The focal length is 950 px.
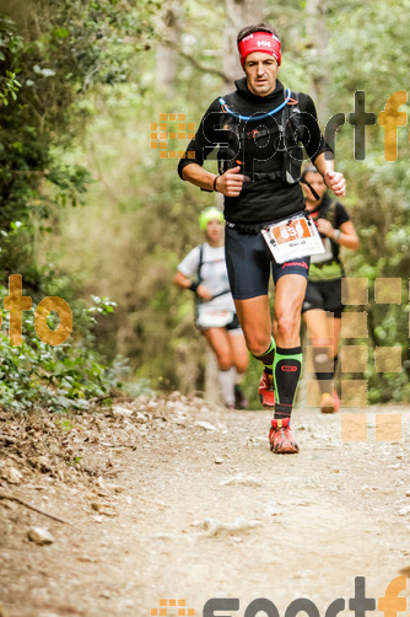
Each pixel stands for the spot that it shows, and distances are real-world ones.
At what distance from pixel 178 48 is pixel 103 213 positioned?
308 inches

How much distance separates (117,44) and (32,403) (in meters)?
4.45

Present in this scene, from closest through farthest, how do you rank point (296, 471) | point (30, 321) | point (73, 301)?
point (296, 471)
point (30, 321)
point (73, 301)

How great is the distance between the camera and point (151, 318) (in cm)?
2259

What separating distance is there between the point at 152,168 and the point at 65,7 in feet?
41.3

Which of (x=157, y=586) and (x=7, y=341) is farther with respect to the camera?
(x=7, y=341)

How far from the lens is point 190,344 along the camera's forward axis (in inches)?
872

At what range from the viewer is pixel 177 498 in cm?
523

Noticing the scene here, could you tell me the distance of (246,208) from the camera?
6357mm

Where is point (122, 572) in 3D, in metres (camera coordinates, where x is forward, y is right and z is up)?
(3.91, -0.34, -1.08)

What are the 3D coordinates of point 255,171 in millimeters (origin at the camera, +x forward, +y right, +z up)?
(6273, 336, 903)

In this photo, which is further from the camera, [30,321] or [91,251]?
[91,251]

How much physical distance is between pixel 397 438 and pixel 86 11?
16.2 feet

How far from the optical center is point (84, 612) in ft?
11.1

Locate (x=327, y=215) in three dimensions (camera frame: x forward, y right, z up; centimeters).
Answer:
(929, 120, 91)

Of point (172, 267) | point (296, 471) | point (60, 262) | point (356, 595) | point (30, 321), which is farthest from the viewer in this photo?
point (172, 267)

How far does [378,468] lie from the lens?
634 centimetres

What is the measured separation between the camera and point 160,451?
660 cm

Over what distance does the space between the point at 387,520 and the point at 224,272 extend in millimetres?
5926

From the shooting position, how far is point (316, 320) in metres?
9.25

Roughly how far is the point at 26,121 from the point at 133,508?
5.65 meters

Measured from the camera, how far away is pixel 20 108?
27.5ft

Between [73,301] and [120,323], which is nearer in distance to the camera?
[73,301]
